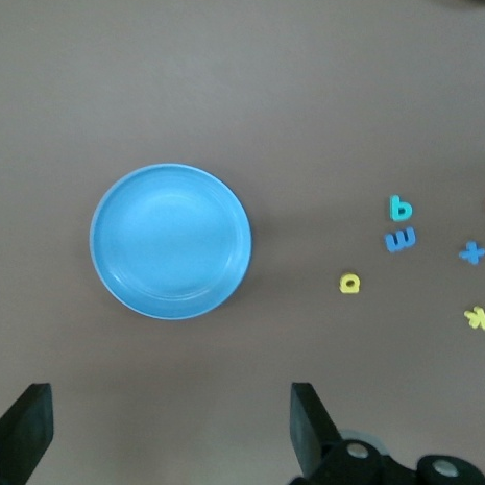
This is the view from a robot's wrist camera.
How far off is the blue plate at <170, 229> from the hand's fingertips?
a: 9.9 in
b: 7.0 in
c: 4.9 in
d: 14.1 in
d
